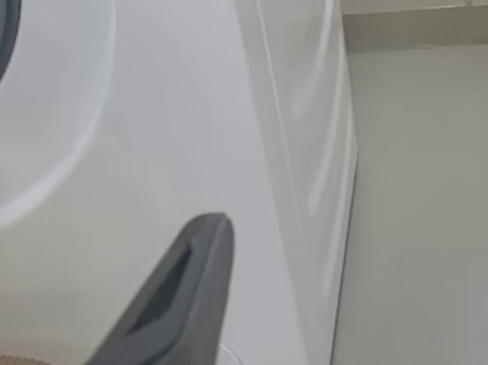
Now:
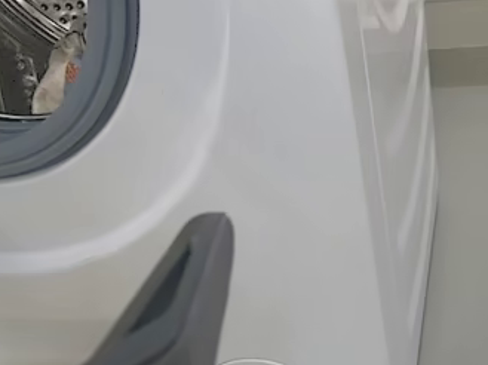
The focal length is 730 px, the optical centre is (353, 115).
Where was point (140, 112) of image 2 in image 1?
[28, 77]
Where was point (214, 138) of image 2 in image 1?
[106, 103]
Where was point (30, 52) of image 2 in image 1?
out of view
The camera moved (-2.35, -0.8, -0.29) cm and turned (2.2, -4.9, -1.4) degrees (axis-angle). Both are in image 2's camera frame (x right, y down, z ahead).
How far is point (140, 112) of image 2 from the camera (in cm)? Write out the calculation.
In image 1: (28, 77)
Lens distortion: small
Corrected for the turn = (28, 77) rotated by (-2.2, 4.9, 1.4) degrees = (101, 99)
Shift in x = 101 − 140 = -39 px
Pixels from centre = 101 − 353 = -252 px
Depth = (focal length × move right − pixels from centre × move ahead) ÷ shift = (730 × (-2.35) − (-252) × (-0.29)) ÷ (-39) = (-1715.5 − 73.08) ÷ (-39) = -1788.58 ÷ (-39) = 45.9 cm
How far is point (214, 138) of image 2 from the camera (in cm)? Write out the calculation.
In image 1: (106, 103)
Lens distortion: small
Corrected for the turn = (106, 103) rotated by (-2.2, 4.9, 1.4) degrees = (174, 126)
Shift in x = 174 − 214 = -40 px
Pixels from centre = 174 − 353 = -179 px
Depth = (focal length × move right − pixels from centre × move ahead) ÷ shift = (730 × (-2.35) − (-179) × (-0.29)) ÷ (-40) = (-1715.5 − 51.91) ÷ (-40) = -1767.41 ÷ (-40) = 44.2 cm
